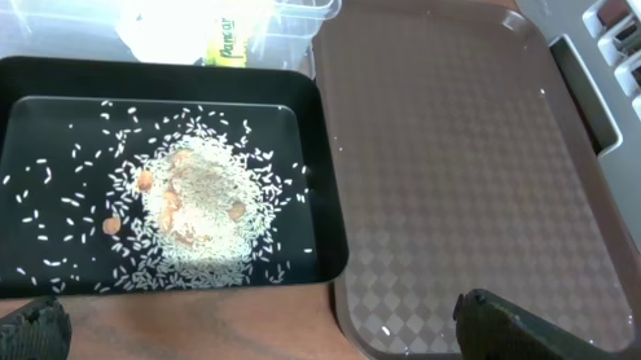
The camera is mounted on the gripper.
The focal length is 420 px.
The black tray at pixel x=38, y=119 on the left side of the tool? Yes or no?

yes

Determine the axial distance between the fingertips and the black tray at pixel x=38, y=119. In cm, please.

About 26 centimeters along the axis.

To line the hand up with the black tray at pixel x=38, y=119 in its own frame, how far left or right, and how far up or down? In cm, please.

You'd move 18 centimeters to the left and 5 centimeters down.

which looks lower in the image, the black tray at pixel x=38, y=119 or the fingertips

In the image, the fingertips appear lower than the black tray at pixel x=38, y=119.

